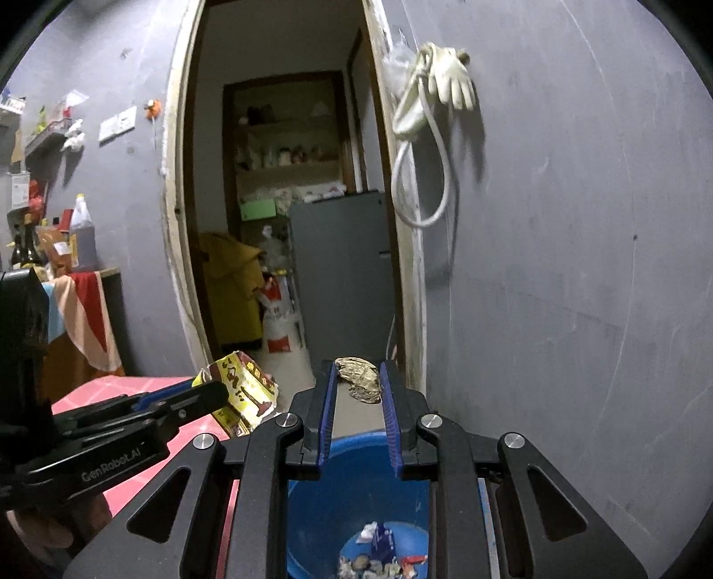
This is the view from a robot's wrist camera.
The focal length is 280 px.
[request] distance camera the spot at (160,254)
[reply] It's 26.5 inches away.
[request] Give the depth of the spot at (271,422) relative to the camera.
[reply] 3.0 inches from the camera.
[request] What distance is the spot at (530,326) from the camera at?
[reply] It's about 19.8 inches away.
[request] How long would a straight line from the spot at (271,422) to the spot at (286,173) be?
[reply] My estimate is 82.3 inches.
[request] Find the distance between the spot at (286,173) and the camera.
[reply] Roughly 73.5 inches from the viewpoint.
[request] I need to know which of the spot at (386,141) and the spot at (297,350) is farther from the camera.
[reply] The spot at (297,350), it's more distant.
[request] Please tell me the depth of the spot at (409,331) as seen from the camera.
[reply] Roughly 35.8 inches from the viewpoint.
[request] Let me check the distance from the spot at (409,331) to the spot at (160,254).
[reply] The distance is about 33.3 inches.
